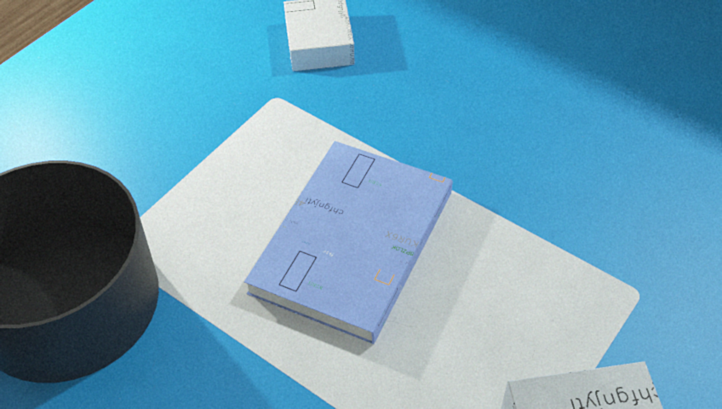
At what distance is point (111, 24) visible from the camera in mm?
1046

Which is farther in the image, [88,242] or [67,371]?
[88,242]

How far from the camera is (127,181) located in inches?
35.32

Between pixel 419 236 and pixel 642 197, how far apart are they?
22.8cm

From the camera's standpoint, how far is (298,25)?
0.992m

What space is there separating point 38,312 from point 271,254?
0.695 ft

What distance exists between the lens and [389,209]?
2.764ft

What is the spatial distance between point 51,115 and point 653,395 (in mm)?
687

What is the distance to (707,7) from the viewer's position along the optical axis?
104.5 cm

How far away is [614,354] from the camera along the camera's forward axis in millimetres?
767

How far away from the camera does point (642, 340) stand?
2.541ft

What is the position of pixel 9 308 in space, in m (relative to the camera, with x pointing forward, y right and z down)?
(0.802, -0.314, 0.092)

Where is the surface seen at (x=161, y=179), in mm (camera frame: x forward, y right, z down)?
(898, -200, -25)

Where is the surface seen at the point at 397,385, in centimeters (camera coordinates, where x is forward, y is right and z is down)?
(75.2, 3.0, 15.1)

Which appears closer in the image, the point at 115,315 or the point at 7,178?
the point at 115,315

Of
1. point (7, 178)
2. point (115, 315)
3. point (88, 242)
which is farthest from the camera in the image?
point (88, 242)

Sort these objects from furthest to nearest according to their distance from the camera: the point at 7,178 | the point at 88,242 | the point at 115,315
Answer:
the point at 88,242 → the point at 7,178 → the point at 115,315

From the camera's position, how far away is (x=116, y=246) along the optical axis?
842 millimetres

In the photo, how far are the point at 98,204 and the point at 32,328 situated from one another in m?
0.167

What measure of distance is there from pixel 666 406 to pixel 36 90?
0.713 m

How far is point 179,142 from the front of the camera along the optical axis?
0.928 metres

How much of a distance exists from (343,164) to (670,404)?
1.205 feet

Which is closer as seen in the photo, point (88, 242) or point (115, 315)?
point (115, 315)
